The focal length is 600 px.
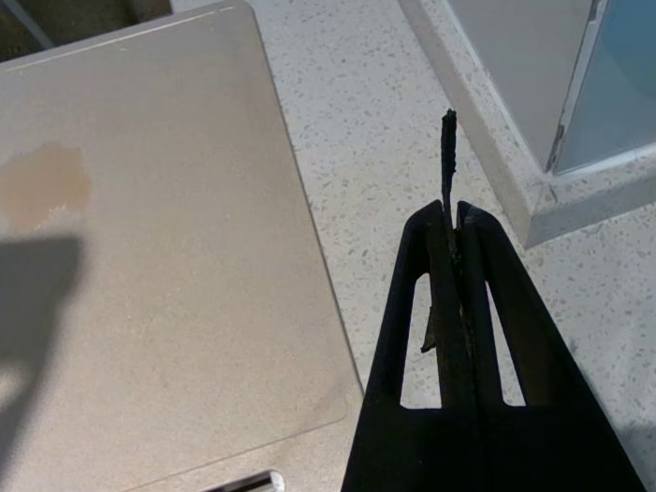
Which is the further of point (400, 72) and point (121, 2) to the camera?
point (121, 2)

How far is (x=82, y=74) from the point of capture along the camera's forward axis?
0.460 meters

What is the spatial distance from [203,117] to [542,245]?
0.241 meters

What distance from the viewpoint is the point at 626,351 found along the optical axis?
12.17 inches

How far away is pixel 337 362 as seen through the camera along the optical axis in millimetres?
329

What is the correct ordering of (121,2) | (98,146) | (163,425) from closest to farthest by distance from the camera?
(163,425) → (98,146) → (121,2)

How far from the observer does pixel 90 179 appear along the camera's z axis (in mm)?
413

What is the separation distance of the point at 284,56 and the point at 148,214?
0.515 ft

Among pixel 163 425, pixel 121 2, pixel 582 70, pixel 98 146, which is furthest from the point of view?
pixel 121 2

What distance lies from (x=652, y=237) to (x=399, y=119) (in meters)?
0.178

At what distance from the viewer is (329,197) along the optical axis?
386 mm

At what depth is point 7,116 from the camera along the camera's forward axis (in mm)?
453

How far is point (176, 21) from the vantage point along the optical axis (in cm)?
47.3

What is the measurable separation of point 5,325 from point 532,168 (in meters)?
0.311

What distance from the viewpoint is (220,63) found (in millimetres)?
451

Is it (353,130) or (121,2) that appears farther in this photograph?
(121,2)

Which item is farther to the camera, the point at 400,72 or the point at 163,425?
the point at 400,72

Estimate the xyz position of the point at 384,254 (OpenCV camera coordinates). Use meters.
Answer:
(0.034, 0.005, 0.358)

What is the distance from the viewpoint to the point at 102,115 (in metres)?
0.438

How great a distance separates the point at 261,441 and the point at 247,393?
0.088 ft

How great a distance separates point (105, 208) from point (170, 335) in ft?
0.337

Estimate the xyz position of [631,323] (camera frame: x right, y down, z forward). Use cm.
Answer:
(16.6, 4.2, 31.6)

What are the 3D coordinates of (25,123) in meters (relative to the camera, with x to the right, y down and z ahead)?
(-0.209, -0.086, 0.446)
